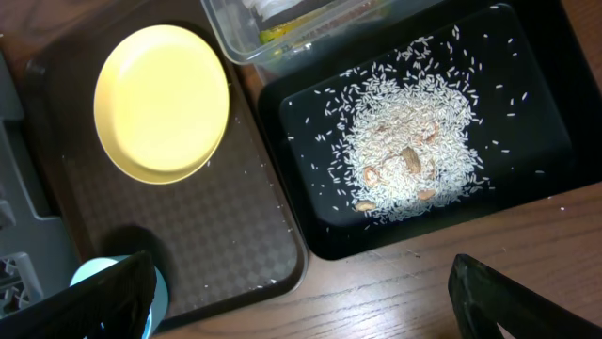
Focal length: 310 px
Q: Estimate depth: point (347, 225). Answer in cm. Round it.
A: 33
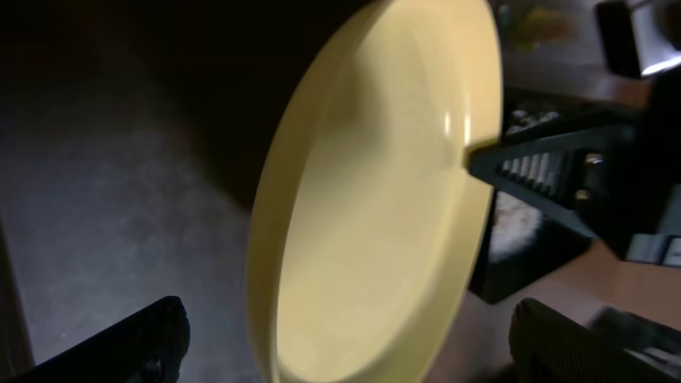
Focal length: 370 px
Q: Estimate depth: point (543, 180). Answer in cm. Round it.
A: 20
